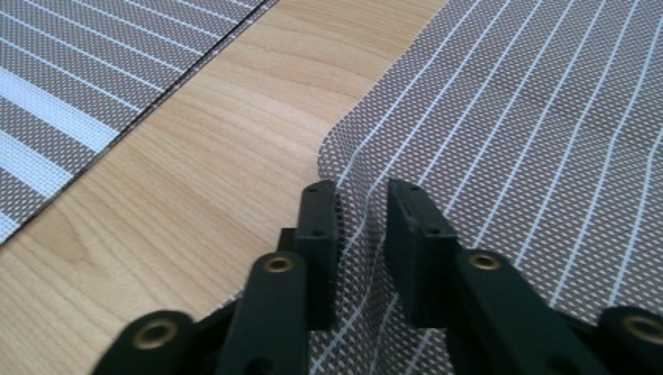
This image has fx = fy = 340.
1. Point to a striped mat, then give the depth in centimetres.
(530, 141), 11 cm
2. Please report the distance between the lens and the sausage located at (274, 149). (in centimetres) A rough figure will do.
I don't see a sausage.
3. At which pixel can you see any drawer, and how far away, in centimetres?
The camera can't see the drawer from here.
